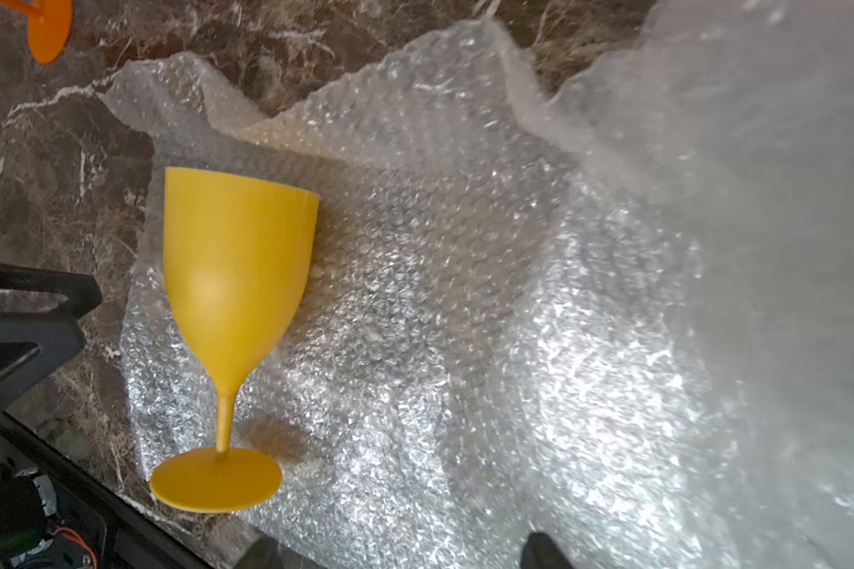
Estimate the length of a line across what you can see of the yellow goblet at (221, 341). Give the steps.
Real span ≈ 16.6 cm
Edges: (199, 512), (243, 177)
Span in the image = √((243 − 199)² + (512 − 177)²) = 338 px
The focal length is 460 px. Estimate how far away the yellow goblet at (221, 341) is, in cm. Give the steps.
Depth = focal length × real span / span in the image = 460 × 16.6 / 338 = 22.6 cm
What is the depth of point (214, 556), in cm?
33.4
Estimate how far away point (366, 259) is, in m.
0.28
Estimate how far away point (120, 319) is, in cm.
38.3
